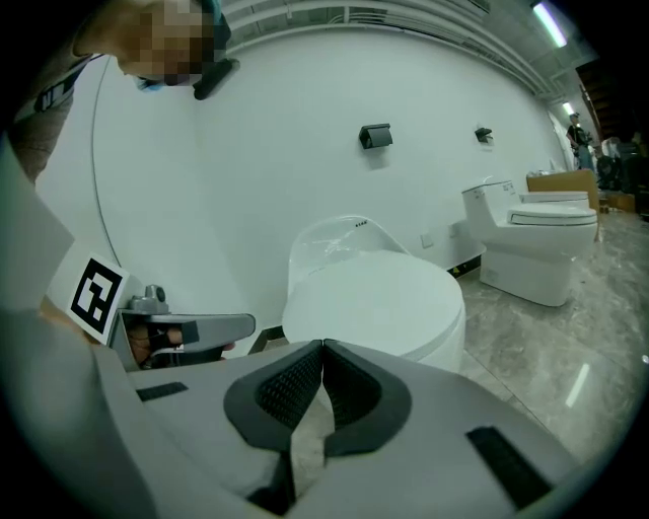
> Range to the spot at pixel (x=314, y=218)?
Its depth is about 86.5 cm.
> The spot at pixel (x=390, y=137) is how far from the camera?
The camera is 69.0 cm from the spot at pixel (x=390, y=137).
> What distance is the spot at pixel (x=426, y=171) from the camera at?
Estimated at 80.7 cm.
